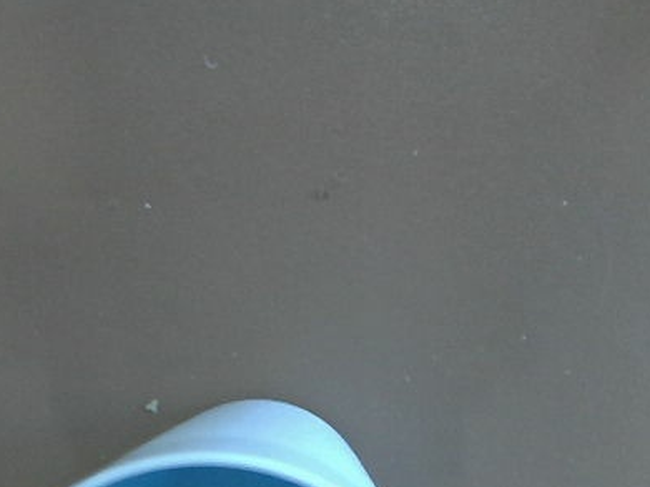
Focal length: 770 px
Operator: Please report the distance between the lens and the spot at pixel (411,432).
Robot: The depth is 19.9 centimeters.
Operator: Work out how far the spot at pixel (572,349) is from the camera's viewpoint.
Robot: Approximately 19.8 centimeters.
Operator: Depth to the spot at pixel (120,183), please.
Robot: 20.0 centimeters or so.
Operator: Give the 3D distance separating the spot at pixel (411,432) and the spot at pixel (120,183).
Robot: ~9.9 centimeters
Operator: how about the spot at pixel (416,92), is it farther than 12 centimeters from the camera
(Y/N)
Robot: Y.
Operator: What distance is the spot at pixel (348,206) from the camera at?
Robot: Around 19.9 centimeters.
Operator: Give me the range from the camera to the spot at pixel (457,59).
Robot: I'd estimate 19.8 centimeters.
